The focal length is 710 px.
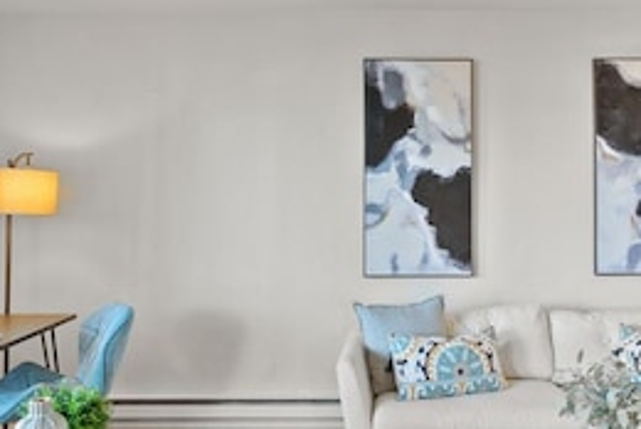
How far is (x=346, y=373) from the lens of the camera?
3.20 metres

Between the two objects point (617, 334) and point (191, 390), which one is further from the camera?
point (191, 390)

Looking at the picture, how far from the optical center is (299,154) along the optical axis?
13.9 ft

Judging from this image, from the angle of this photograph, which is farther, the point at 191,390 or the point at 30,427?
the point at 191,390

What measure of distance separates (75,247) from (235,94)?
51.9 inches

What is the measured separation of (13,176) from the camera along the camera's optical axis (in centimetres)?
388

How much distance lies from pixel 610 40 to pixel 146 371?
11.0ft

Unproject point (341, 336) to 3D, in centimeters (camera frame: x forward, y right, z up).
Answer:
(422, 14, -72)

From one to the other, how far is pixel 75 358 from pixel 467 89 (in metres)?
2.83

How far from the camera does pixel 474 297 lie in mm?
4113

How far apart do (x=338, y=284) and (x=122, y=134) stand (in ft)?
5.18

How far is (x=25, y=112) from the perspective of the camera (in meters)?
4.37

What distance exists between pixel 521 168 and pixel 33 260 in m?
2.94

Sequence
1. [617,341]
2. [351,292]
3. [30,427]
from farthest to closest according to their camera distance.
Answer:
1. [351,292]
2. [617,341]
3. [30,427]

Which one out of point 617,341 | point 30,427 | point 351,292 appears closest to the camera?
point 30,427

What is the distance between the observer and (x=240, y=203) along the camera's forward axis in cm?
428

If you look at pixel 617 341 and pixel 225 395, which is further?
pixel 225 395

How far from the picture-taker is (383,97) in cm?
412

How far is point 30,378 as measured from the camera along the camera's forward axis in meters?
3.48

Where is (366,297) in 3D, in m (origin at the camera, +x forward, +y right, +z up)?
(4.18, 0.28, -0.48)

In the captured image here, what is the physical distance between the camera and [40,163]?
4.37 meters

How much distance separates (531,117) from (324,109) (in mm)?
1224

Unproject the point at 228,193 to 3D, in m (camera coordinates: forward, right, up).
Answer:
(4.29, -0.53, 0.13)
